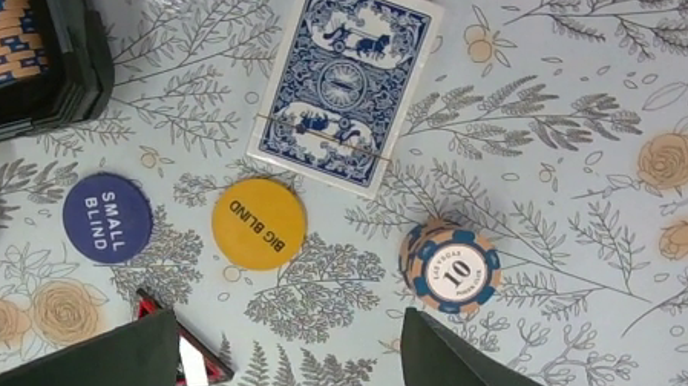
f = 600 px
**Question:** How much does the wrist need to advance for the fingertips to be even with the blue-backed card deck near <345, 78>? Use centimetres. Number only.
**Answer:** 15

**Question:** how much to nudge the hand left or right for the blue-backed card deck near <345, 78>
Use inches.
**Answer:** 1 to the right

